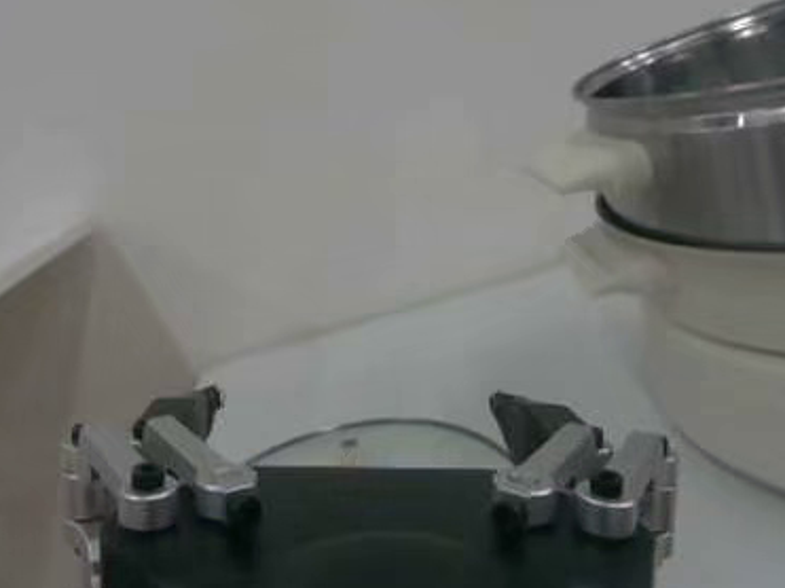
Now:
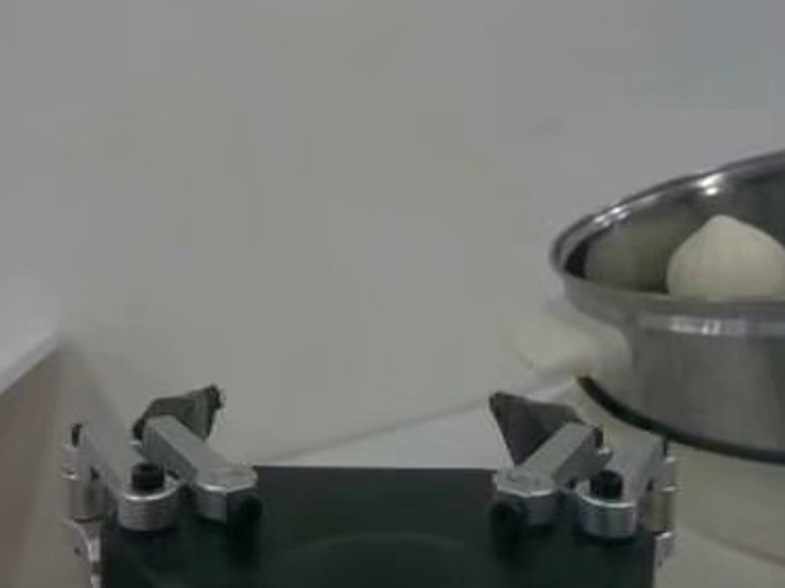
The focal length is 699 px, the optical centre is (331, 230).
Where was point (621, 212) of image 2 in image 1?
[647, 57]
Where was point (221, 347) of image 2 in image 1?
[246, 229]
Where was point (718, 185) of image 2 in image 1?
[751, 27]
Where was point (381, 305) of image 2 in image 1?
[404, 182]
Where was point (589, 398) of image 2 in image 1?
[609, 226]
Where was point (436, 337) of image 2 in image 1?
[459, 213]
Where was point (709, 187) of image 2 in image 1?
[742, 30]
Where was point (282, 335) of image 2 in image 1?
[306, 215]
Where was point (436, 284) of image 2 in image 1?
[459, 160]
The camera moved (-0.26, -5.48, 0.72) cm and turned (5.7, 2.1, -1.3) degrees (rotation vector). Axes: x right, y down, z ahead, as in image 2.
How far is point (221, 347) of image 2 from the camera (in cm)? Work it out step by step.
Match in image 1: (246, 229)
Lens distortion: small
Corrected for the turn = (246, 229) rotated by (-5.7, -2.1, 1.3) degrees = (219, 297)
Disparity in y = 297 - 347 = -50 px
Pixels from centre = 297 - 230 = 67 px
Depth = (focal length · move down - pixels from centre · move ahead) / disparity = (699 · (-5.48) - 67 · 0.72) / (-50) = (-3830.52 - 48.24) / (-50) = -3878.76 / (-50) = 77.6 cm
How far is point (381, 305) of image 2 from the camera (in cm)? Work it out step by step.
Match in image 1: (404, 182)
Lens distortion: small
Corrected for the turn = (404, 182) rotated by (-5.7, -2.1, 1.3) degrees = (378, 253)
Disparity in y = 253 - 305 = -52 px
Pixels from centre = 253 - 230 = 23 px
Depth = (focal length · move down - pixels from centre · move ahead) / disparity = (699 · (-5.48) - 23 · 0.72) / (-52) = (-3830.52 - 16.56) / (-52) = -3847.08 / (-52) = 74.0 cm
